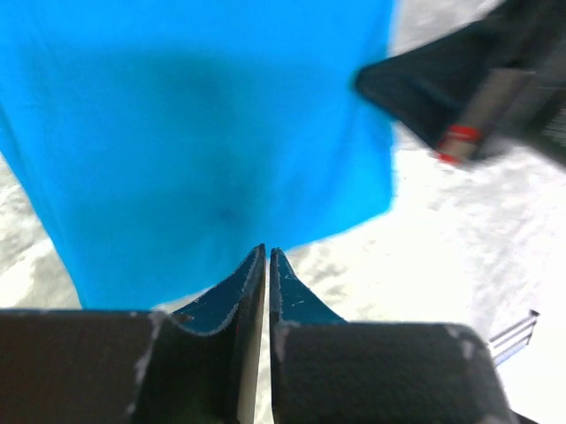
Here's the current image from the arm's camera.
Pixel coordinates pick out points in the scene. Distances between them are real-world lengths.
The distance from the spot at pixel 537,54 to the spot at pixel 372,109 is 11 centimeters.
Looking through the camera, the spot at pixel 223,246 is about 21 centimeters away.
Between the spot at pixel 61,105 and the spot at pixel 272,26, the object deeper in the scene is the spot at pixel 272,26.
